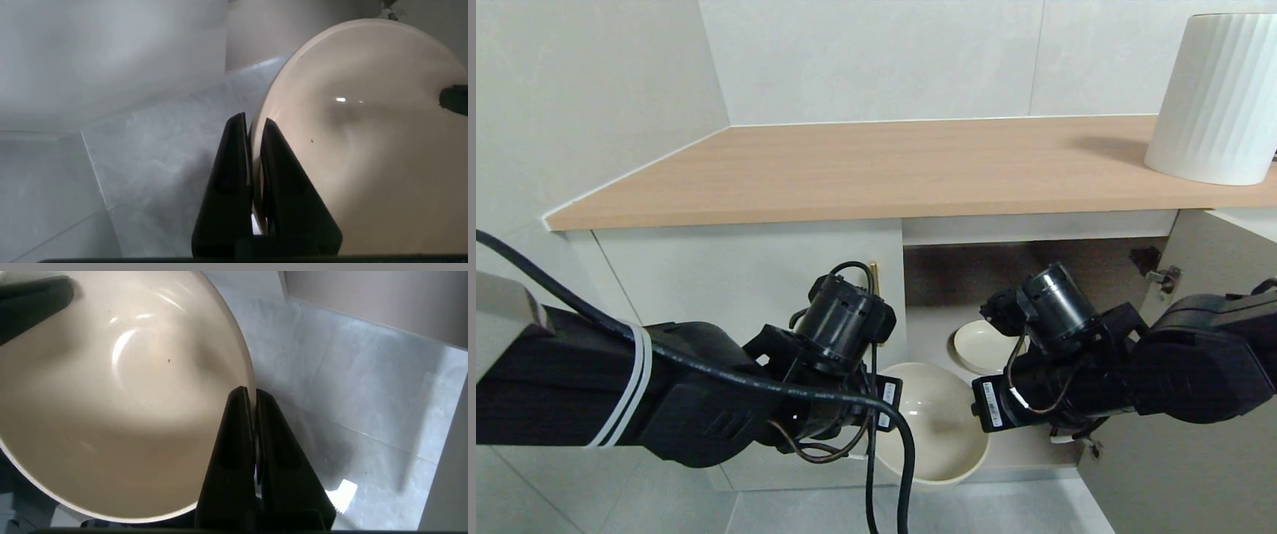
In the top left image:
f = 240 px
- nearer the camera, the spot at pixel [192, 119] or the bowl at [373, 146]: the bowl at [373, 146]
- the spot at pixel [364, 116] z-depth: 0.161 m
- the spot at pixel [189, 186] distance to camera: 0.706 m
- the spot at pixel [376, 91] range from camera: 0.152 m
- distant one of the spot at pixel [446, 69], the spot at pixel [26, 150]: the spot at pixel [26, 150]
